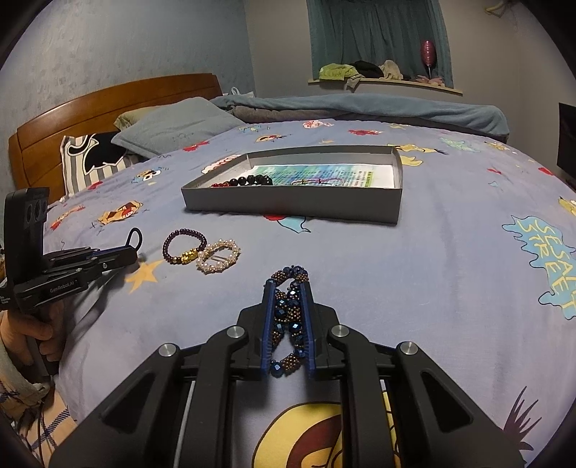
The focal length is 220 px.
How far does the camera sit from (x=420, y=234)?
0.562 ft

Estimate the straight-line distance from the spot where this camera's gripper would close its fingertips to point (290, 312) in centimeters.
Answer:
1.5

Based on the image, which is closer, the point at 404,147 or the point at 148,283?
the point at 148,283

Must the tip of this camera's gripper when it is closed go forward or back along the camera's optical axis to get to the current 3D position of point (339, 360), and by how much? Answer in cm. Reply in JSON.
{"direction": "back", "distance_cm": 6.5}

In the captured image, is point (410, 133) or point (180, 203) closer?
point (180, 203)

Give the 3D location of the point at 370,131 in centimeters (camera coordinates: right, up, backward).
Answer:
(31.3, 38.5, -70.3)

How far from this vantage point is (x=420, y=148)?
0.450m

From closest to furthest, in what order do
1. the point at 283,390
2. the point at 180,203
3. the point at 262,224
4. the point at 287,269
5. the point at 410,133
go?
the point at 283,390 < the point at 287,269 < the point at 262,224 < the point at 180,203 < the point at 410,133

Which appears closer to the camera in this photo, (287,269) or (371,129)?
(287,269)

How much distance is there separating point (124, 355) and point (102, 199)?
0.589 metres

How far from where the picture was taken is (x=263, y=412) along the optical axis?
83mm

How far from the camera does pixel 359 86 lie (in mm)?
1782

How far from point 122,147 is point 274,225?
107.5cm

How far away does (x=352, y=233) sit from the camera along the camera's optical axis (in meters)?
0.191

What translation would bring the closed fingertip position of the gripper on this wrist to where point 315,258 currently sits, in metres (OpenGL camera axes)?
(0.022, 0.020, -0.040)

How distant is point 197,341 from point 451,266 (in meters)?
0.184

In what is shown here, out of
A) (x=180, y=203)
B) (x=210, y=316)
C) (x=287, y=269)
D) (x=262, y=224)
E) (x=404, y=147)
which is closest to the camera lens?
(x=210, y=316)

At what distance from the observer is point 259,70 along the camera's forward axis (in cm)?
203.9

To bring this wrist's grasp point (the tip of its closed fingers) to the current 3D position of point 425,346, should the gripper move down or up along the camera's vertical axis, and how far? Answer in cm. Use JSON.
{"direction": "down", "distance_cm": 2.2}

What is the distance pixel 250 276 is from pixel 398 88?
238.7 centimetres

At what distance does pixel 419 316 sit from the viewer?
0.348 ft

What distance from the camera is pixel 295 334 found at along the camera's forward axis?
11.0 cm

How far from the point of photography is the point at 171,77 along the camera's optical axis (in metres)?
1.162

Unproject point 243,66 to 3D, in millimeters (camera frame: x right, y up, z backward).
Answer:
(-465, 1870, -1885)

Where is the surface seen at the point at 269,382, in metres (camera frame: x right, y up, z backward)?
(-0.008, -0.075, -0.096)

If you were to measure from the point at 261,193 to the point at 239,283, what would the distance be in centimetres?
11.4

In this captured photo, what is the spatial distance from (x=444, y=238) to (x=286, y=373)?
16.6 centimetres
